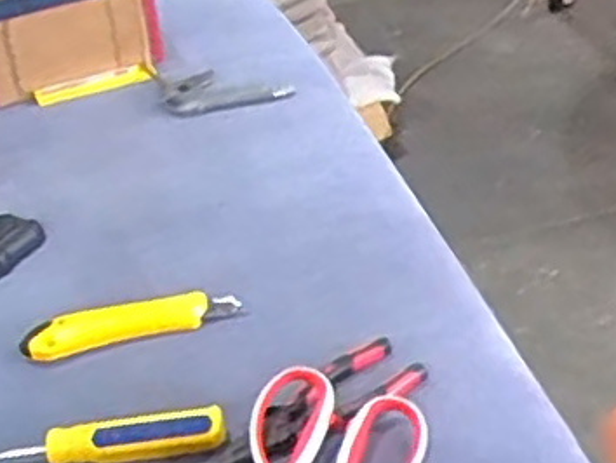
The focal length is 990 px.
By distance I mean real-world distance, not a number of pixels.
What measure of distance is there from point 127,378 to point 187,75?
1.553ft

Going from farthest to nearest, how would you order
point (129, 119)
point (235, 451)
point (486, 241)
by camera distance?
point (486, 241), point (129, 119), point (235, 451)

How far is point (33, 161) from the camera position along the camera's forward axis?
1005mm

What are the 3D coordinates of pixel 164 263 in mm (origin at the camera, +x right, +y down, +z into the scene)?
(-122, 27, 842)

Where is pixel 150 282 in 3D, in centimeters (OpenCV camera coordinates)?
(-12.8, 4.2, 80.9)

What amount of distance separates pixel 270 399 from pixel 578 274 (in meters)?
1.411

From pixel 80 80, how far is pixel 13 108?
0.088 meters

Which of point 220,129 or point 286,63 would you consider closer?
point 220,129

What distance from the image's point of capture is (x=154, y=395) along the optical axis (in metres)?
0.695

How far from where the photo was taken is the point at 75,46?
1.128m

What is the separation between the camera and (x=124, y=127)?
105.4 centimetres

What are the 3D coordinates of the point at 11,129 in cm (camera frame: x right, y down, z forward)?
(-31.7, -10.9, 105.7)

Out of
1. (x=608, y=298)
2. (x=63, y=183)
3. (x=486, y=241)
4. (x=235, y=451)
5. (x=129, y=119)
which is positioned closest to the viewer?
(x=235, y=451)

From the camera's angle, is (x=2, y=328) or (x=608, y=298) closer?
(x=2, y=328)

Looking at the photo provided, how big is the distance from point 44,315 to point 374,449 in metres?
0.287

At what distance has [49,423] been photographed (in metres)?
0.681

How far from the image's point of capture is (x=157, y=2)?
1.180 m

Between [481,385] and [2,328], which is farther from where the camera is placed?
[2,328]

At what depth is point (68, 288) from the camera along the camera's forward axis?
2.633 ft

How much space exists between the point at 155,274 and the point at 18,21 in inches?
15.49

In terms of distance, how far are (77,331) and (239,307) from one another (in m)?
0.123

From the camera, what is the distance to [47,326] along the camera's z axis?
74.4 centimetres

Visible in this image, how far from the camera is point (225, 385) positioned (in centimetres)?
69.7
